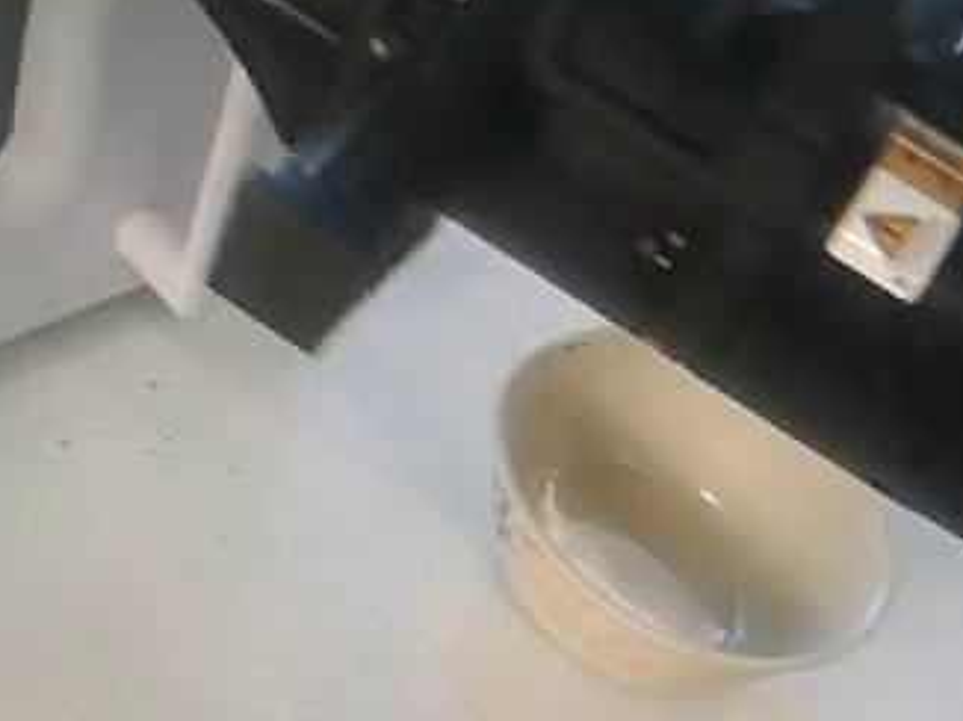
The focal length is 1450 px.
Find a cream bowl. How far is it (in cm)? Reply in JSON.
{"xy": [689, 533], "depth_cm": 45.4}
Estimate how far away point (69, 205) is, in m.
0.402
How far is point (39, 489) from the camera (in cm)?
41.5
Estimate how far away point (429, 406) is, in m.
0.489
